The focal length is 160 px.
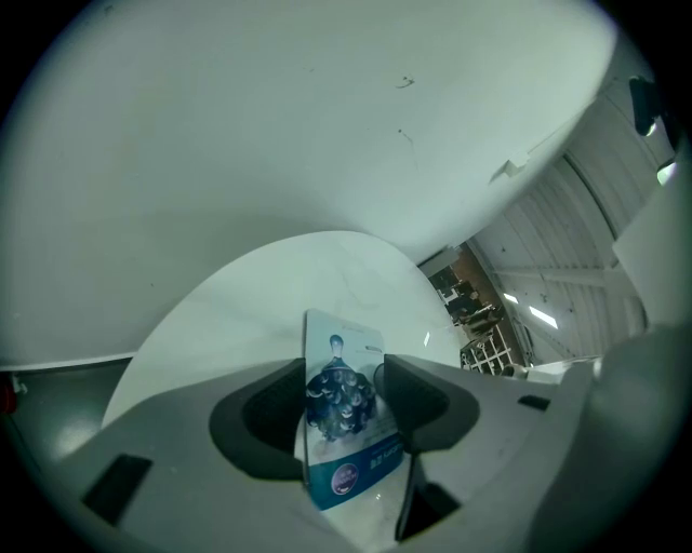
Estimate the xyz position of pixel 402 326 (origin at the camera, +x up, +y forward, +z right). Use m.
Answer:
(-0.083, 0.267, 0.101)

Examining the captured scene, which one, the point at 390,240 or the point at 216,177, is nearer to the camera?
the point at 216,177

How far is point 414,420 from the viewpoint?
0.195 ft

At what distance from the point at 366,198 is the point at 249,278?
0.246 metres

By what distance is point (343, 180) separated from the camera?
0.215 meters

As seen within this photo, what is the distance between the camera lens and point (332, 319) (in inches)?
5.91

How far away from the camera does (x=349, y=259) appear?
9.77 inches

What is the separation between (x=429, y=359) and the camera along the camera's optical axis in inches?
11.32

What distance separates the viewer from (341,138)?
0.153m

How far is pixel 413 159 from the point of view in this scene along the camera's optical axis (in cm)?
22.9

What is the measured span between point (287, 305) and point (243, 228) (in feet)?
0.493

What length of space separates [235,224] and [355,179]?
18.1cm

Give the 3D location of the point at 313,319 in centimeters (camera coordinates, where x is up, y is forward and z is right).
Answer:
(-3.4, 13.3, -2.6)

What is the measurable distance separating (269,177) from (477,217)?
1.295m

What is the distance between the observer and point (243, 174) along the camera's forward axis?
0.137 m

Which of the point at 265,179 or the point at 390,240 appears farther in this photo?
the point at 390,240

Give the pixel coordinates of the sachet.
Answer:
(341, 399)

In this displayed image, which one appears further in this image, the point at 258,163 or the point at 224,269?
the point at 258,163
